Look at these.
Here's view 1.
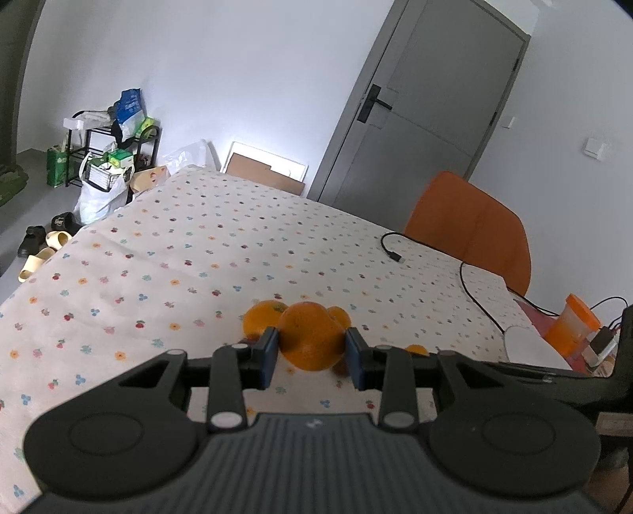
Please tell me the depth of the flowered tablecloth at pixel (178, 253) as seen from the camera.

Approximately 26.0cm

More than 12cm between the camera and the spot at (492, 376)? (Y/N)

N

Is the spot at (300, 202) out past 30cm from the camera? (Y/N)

Y

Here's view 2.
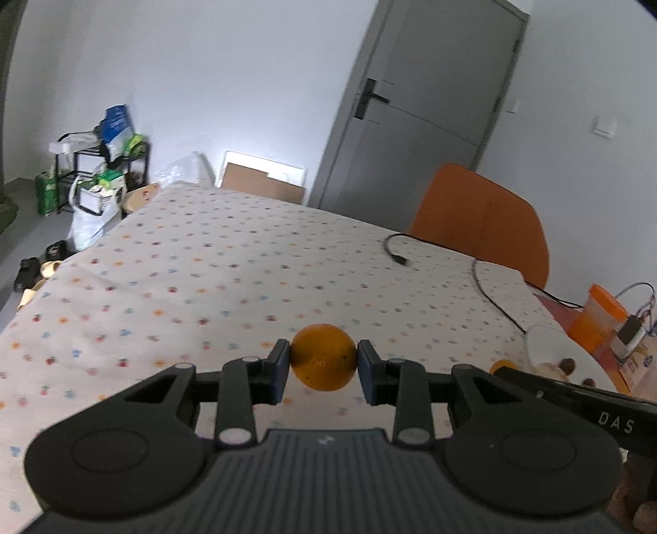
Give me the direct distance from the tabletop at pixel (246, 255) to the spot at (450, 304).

Approximately 25.5cm

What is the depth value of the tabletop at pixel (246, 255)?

Approximately 32.3cm

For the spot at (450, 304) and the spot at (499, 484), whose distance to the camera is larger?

The spot at (450, 304)

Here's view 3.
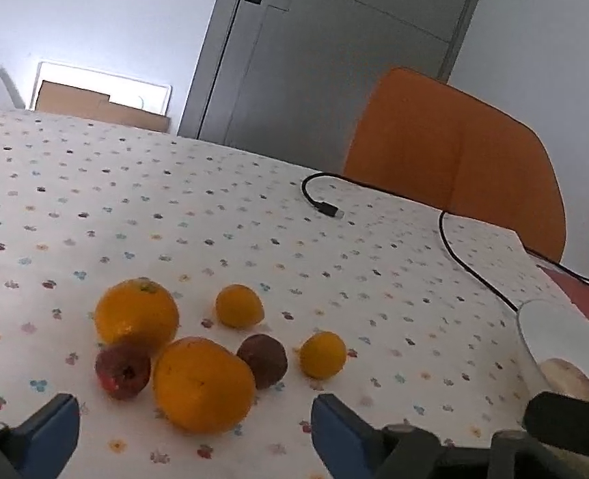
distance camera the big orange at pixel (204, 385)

Approximately 19.1cm

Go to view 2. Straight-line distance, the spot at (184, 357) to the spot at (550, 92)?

Approximately 172.4cm

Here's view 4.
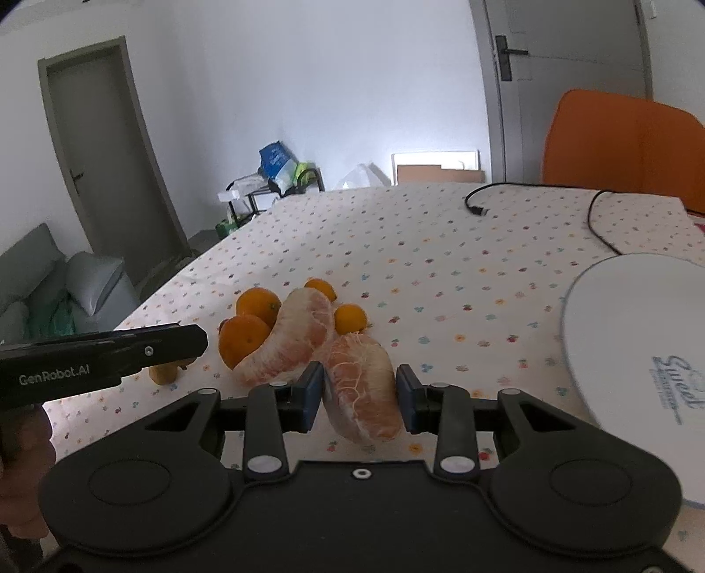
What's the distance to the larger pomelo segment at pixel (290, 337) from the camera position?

Approximately 21.3cm

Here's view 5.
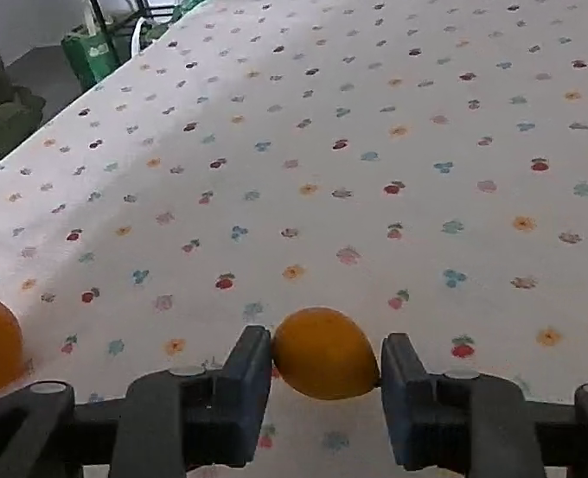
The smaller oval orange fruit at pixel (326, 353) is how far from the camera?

Approximately 13.5cm

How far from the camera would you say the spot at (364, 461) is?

Approximately 16.6cm

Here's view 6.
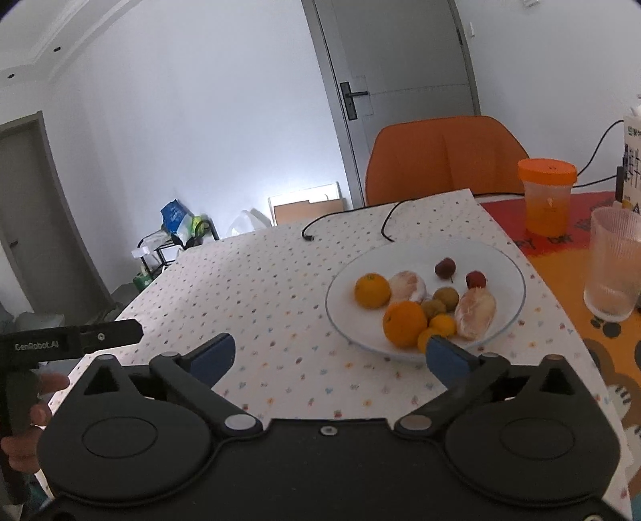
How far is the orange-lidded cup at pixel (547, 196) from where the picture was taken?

Approximately 34.2cm

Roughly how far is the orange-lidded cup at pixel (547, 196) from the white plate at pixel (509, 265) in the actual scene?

Approximately 16.9cm

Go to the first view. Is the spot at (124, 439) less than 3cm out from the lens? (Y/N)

N

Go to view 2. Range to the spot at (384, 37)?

Approximately 122.1cm

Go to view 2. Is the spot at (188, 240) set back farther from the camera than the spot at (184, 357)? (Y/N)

Y

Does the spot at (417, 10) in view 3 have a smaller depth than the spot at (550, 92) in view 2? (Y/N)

N

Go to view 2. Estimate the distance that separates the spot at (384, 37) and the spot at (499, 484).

Approximately 175.9cm

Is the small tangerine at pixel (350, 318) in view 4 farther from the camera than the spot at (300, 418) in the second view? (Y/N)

Y

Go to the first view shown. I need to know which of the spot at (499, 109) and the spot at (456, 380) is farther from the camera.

The spot at (499, 109)

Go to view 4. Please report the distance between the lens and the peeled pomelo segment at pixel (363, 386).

Approximately 12.1cm

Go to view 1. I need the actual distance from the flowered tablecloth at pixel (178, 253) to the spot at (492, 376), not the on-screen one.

Approximately 26.6cm

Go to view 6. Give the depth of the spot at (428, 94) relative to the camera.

Approximately 145.2cm

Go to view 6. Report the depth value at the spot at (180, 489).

Approximately 3.5cm

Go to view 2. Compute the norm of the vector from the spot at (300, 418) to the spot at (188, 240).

Approximately 22.7cm

